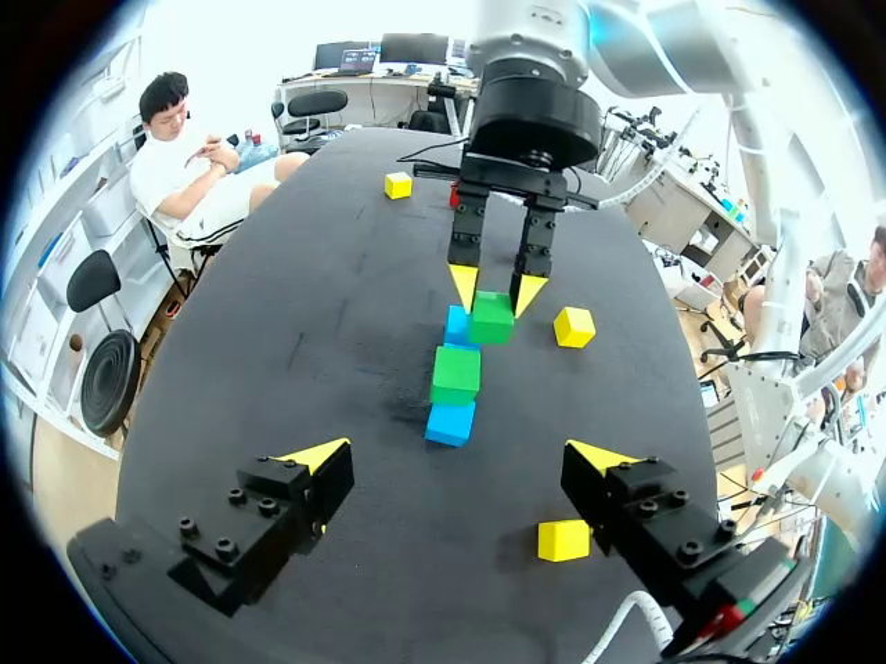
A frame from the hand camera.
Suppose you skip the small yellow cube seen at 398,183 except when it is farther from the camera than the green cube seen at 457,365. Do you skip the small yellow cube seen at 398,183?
no
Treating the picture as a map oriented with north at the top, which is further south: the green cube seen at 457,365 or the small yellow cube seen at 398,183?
the green cube
